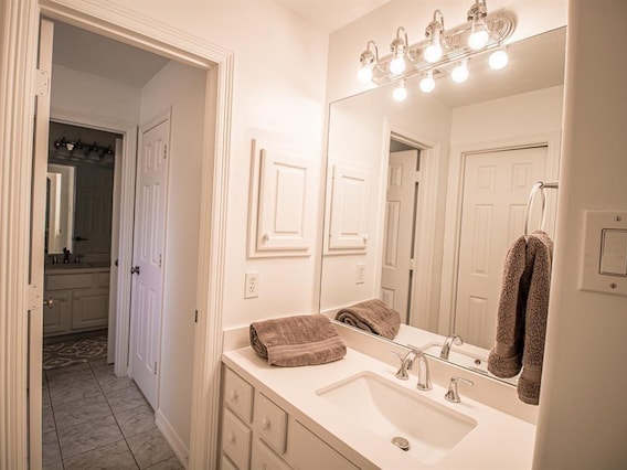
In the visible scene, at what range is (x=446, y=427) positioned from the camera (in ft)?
3.67

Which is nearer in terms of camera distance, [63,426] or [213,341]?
[213,341]

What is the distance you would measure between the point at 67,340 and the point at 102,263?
879 millimetres

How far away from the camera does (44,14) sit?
1.05 m

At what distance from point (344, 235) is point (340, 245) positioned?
2.3 inches

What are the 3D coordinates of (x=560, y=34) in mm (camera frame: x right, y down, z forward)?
(763, -622, 1046)

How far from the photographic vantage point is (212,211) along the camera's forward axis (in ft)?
4.59

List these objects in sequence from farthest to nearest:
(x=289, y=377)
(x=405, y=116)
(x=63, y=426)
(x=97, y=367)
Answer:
(x=97, y=367) > (x=63, y=426) > (x=405, y=116) > (x=289, y=377)

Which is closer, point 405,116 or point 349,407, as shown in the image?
point 349,407

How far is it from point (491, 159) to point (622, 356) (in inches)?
33.9

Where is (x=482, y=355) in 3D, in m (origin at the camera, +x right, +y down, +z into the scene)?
(0.62, 0.45, 1.23)

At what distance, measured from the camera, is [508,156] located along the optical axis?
119 centimetres

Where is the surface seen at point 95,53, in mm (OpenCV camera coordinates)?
(-1448, -1204, 2126)

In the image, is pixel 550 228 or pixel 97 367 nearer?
pixel 550 228

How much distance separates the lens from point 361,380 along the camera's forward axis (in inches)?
53.2

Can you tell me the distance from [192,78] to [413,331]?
1790 mm

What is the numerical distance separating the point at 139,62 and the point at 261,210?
62.2 inches

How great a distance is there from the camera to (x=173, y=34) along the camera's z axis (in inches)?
49.0

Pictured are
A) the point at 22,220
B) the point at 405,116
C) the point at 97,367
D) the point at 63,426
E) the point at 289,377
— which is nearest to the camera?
the point at 22,220

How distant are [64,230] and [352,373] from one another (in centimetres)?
377

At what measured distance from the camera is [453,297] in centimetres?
134

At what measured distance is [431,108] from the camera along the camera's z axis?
1425 millimetres

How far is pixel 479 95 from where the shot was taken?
1271mm
